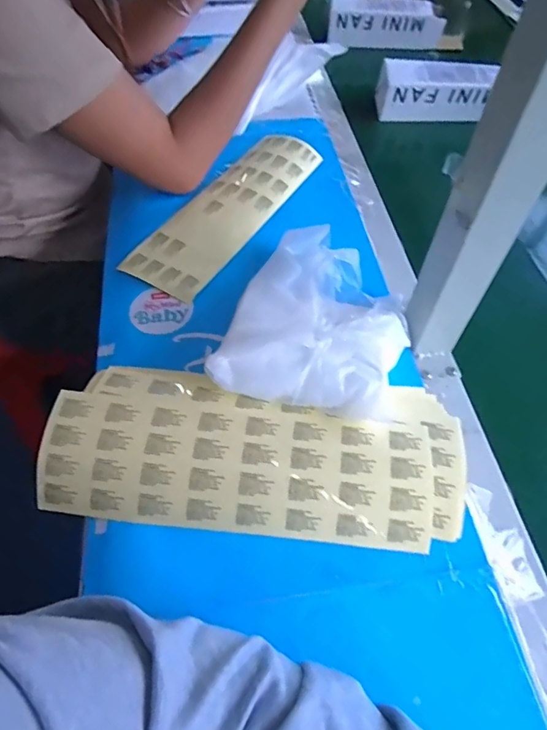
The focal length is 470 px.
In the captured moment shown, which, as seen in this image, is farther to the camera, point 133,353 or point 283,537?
point 133,353

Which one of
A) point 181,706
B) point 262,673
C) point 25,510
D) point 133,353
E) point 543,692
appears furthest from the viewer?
point 25,510

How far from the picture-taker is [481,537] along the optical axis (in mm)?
357

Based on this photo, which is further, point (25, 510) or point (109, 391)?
point (25, 510)

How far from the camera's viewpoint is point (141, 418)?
0.372m

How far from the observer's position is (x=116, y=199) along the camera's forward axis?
0.569 metres

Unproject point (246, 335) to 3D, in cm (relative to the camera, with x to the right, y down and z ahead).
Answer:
(-2.2, -2.4, 38.0)

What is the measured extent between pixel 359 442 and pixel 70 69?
0.433 metres

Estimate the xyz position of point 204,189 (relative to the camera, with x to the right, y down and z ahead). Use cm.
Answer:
(-8.6, -21.8, 58.2)

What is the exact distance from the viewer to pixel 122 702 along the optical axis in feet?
0.653

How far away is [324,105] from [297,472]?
0.611 metres

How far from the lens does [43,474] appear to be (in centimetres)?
35.8

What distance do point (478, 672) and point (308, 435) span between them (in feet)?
0.623

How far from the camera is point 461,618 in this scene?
0.320 metres

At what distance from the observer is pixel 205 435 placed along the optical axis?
0.363m

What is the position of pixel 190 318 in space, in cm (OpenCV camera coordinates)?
(-8.3, -4.6, 46.6)

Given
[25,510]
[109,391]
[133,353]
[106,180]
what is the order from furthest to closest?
1. [25,510]
2. [106,180]
3. [133,353]
4. [109,391]

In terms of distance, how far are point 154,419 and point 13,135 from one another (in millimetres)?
354

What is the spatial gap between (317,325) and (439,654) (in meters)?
0.254

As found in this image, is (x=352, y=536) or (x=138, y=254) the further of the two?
(x=138, y=254)

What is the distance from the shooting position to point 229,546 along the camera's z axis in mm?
347

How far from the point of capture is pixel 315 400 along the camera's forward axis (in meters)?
0.372

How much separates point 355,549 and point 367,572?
0.017 meters
